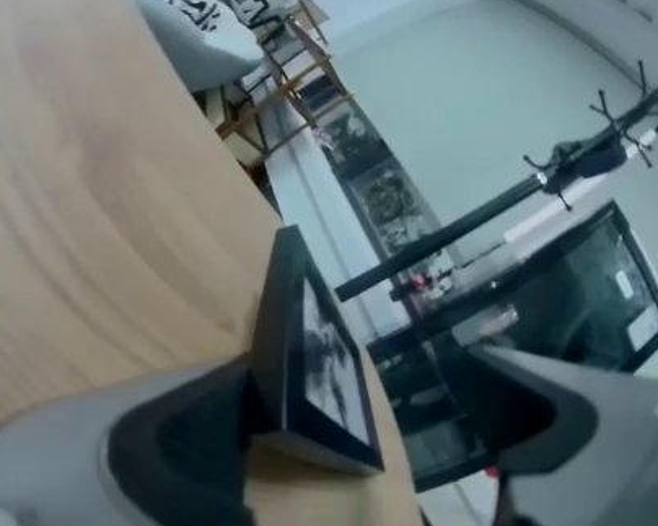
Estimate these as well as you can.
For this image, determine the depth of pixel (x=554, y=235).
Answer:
34.3 inches
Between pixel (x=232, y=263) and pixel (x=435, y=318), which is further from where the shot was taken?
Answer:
pixel (x=435, y=318)
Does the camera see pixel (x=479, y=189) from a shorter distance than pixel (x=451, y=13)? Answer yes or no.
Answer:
yes
